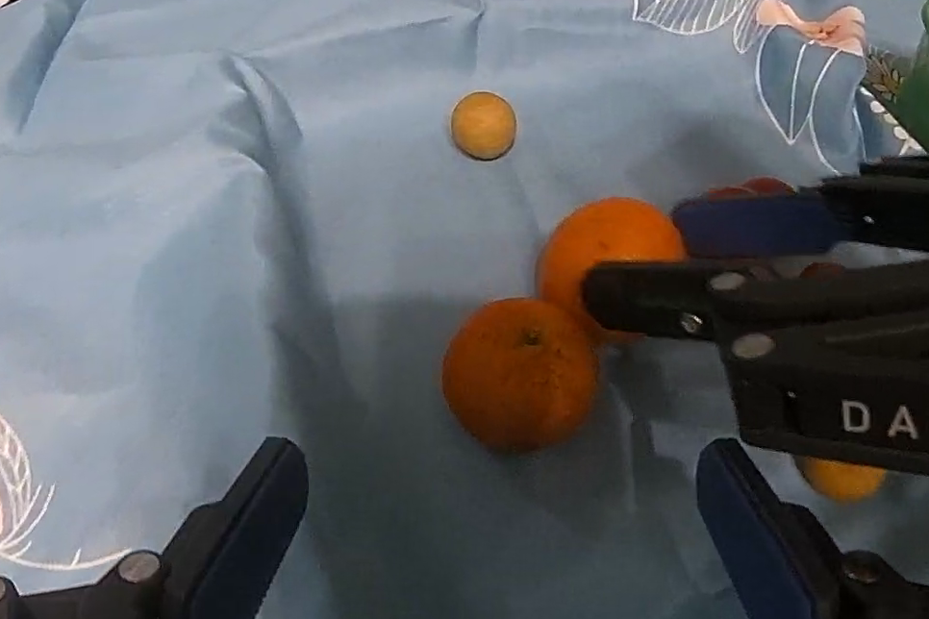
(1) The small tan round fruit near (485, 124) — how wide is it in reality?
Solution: 0.025 m
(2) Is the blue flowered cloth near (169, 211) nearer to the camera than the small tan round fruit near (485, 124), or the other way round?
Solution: The blue flowered cloth
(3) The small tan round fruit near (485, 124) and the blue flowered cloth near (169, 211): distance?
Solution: 0.120 m
